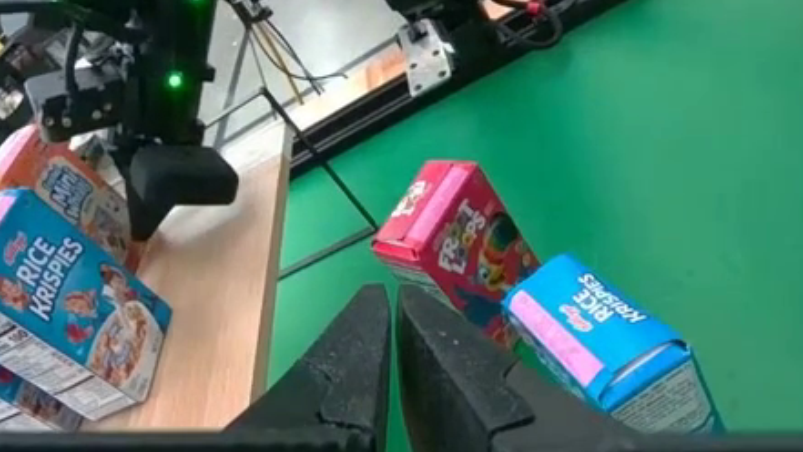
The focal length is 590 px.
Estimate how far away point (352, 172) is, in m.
0.664
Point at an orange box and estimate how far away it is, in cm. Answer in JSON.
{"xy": [35, 164], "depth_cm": 41.8}
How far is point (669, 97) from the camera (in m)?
0.469
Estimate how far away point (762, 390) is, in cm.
29.8
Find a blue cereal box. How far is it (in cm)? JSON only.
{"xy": [31, 294], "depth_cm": 30.3}
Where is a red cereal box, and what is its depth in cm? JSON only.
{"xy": [452, 246], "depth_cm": 34.7}
